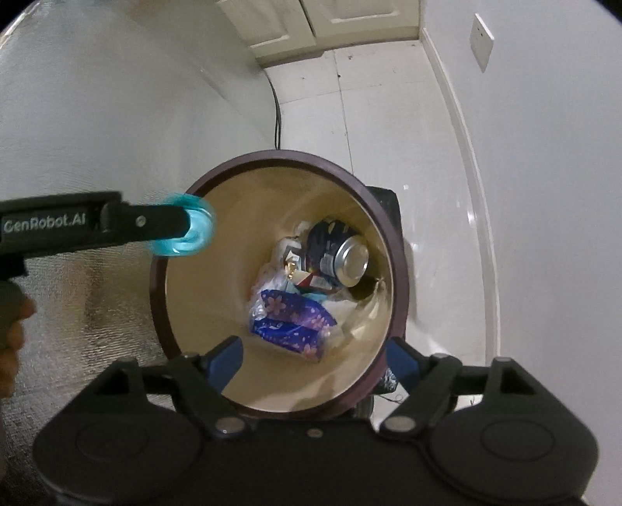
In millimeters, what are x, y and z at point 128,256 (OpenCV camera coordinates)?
(-234, -18, 303)

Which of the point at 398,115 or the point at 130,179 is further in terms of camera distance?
the point at 398,115

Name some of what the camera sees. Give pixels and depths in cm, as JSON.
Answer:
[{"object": "can", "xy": [338, 256], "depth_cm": 35.5}, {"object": "bin", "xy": [400, 272], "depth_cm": 21.2}]

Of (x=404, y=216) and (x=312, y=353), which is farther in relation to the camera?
(x=404, y=216)

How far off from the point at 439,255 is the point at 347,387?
55.8 cm

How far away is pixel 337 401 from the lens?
0.729ft

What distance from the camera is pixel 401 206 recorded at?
718mm

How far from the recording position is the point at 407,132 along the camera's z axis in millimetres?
721

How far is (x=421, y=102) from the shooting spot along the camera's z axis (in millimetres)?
712

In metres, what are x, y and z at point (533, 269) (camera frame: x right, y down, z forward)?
(0.381, -0.002, 0.406)

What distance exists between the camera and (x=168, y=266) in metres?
0.28

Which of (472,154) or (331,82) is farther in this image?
(331,82)

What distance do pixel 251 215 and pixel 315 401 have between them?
23.0cm

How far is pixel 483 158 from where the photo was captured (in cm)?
55.3

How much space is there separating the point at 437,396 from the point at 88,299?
0.33 metres

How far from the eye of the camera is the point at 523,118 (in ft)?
1.09

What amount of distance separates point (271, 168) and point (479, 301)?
635 millimetres

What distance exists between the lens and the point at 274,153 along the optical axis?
23.6 cm
